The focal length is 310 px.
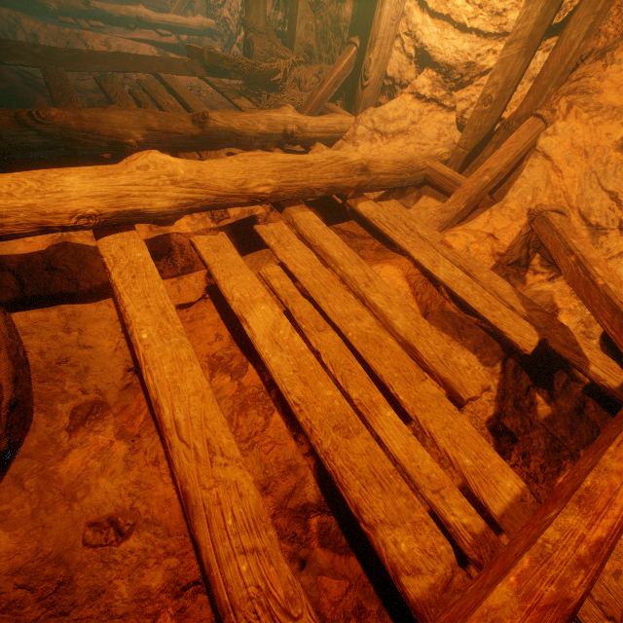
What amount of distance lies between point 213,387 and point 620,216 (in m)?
3.36

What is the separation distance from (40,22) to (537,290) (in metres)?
9.41

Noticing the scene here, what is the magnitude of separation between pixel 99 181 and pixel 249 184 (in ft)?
3.08

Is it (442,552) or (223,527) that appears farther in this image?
(442,552)

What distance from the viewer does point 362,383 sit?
5.22ft

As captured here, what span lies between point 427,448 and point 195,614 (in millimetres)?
1457

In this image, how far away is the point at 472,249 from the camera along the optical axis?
2629 mm

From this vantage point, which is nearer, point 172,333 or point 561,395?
point 172,333

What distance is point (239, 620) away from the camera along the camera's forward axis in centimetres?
92

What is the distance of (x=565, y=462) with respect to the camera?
1.96m

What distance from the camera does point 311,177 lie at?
2566 mm

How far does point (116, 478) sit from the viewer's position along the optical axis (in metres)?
1.67

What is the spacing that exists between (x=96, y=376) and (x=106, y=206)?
3.70 feet

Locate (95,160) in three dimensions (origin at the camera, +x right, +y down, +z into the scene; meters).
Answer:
(-2.01, -1.41, 2.91)

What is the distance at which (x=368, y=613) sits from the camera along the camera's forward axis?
1.49m

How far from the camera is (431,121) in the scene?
12.0 ft

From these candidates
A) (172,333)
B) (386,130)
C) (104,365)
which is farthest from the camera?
(386,130)

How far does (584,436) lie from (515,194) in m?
1.93

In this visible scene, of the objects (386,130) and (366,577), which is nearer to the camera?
(366,577)

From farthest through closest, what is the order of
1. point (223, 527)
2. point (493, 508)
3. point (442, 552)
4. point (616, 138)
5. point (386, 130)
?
point (386, 130) → point (616, 138) → point (493, 508) → point (442, 552) → point (223, 527)

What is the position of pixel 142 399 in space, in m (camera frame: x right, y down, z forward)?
(-1.15, 0.60, 2.12)

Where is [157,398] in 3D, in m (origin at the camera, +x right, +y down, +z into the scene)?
(-0.66, 0.37, 1.33)

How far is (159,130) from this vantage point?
107 inches
